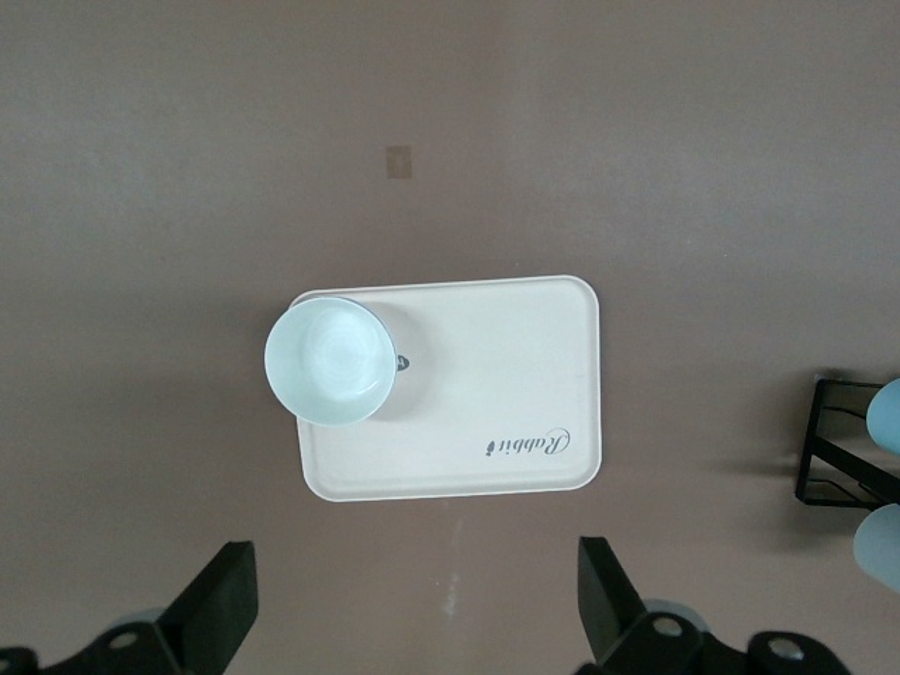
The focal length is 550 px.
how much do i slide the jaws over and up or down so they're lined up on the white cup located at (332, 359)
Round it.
Slide 11 cm to the left and 1 cm up.
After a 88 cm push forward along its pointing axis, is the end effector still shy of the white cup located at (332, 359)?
No.
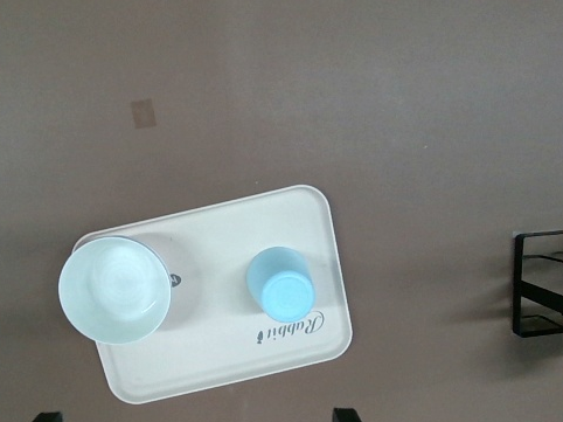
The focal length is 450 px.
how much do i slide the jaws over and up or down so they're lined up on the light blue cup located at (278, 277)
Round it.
Slide 6 cm to the right and 1 cm up.
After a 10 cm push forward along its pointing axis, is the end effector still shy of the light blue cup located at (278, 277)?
Yes.
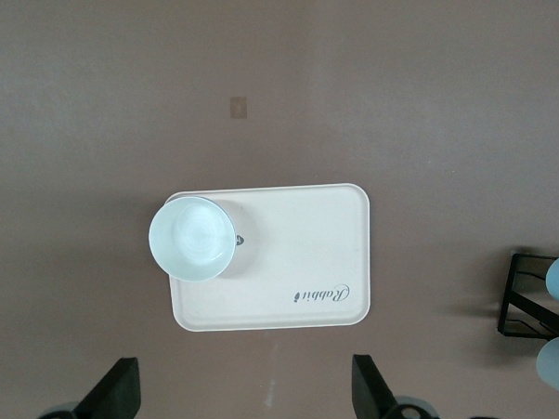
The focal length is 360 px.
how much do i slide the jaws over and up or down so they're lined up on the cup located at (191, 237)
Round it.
Slide 11 cm to the left and 1 cm up.
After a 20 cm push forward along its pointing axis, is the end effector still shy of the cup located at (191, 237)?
Yes.
